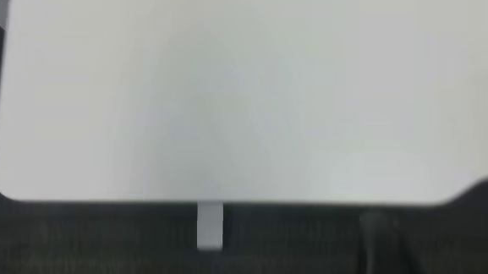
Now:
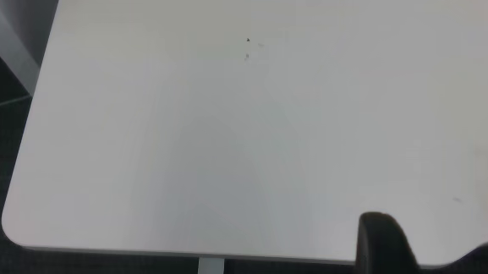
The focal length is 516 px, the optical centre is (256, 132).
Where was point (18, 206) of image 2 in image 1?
[7, 161]
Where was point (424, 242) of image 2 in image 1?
[421, 179]
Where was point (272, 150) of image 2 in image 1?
[265, 91]
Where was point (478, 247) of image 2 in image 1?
[475, 181]
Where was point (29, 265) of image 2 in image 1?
hidden
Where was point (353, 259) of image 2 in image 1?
[350, 201]
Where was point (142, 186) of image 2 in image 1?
[133, 135]
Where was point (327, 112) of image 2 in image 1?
[321, 48]
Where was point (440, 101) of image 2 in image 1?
[440, 30]
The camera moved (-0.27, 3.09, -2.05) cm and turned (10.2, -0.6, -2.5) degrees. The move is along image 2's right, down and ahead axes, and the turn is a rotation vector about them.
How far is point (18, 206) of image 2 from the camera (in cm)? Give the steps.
Match in image 1: (7, 161)
Lens distortion: small
Without the rotation = (7, 161) rotated by (-10.2, 0.6, 2.5) degrees = (5, 244)
Shift in y = 244 - 206 = 38 px
Pixels from centre = 244 - 132 = 112 px
Depth = (focal length * move down - pixels from centre * move ahead) / shift = (516 * 3.09 - 112 * (-2.05)) / 38 = (1594.44 - (-229.6)) / 38 = 1824.04 / 38 = 48.0 cm
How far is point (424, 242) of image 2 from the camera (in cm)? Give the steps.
Match in image 1: (421, 179)
Lens distortion: small
Without the rotation = (421, 179) rotated by (-10.2, 0.6, 2.5) degrees = (428, 282)
Shift in y = 282 - 242 = 40 px
Pixels from centre = 282 - 132 = 150 px
Depth = (focal length * move down - pixels from centre * move ahead) / shift = (516 * 3.09 - 150 * (-2.05)) / 40 = (1594.44 - (-307.5)) / 40 = 1901.94 / 40 = 47.5 cm
